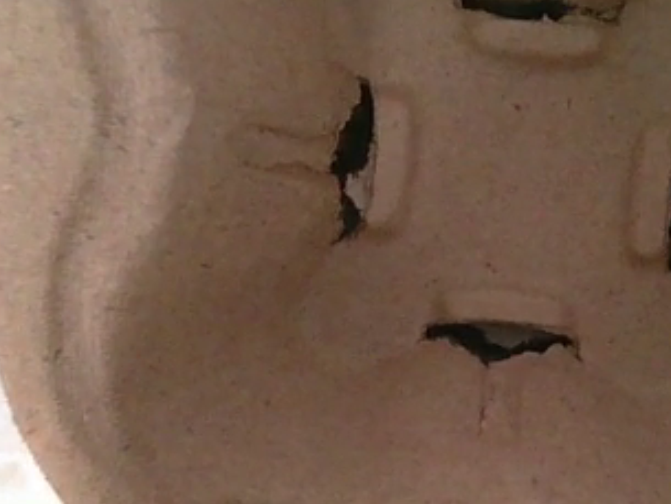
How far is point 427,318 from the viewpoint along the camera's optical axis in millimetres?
118

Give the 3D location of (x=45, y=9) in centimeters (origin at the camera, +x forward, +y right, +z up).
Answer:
(8.7, -2.7, 2.2)

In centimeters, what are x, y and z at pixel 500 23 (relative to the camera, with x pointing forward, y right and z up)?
(11.7, 2.2, 3.0)

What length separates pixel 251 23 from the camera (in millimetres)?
102

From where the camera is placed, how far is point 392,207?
120 millimetres

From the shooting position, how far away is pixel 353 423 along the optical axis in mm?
103

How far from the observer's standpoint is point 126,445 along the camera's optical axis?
3.56 inches

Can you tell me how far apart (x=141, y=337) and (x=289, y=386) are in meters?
0.021

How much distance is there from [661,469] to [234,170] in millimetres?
59

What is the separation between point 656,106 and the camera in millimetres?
115

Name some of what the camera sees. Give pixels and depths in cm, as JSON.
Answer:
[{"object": "moulded beige pulp cup carrier", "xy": [524, 144], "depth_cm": 11.8}]

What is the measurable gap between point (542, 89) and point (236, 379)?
0.185 ft

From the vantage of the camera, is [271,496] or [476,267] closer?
[271,496]

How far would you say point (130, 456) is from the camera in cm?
9.0

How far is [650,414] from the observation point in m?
0.102

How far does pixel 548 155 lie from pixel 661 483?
0.048m

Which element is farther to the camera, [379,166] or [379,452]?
[379,166]
